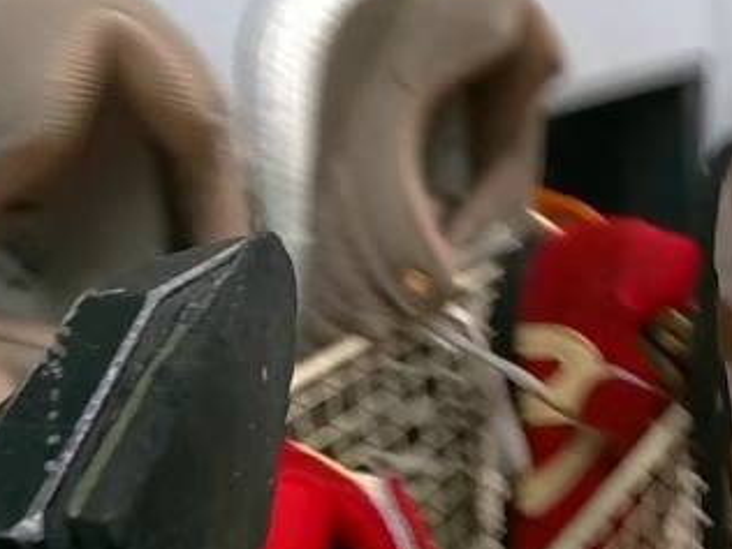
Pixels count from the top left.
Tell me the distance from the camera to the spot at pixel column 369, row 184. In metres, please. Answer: 0.282
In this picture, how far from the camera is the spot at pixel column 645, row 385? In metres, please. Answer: 0.303
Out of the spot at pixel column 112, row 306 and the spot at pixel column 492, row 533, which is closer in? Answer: spot at pixel column 112, row 306
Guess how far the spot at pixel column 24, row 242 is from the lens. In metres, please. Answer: 0.231
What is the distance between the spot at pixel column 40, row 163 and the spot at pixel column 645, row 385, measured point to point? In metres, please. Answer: 0.207
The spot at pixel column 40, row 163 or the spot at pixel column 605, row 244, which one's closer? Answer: spot at pixel column 40, row 163
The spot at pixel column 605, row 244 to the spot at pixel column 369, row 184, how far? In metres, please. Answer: 0.089
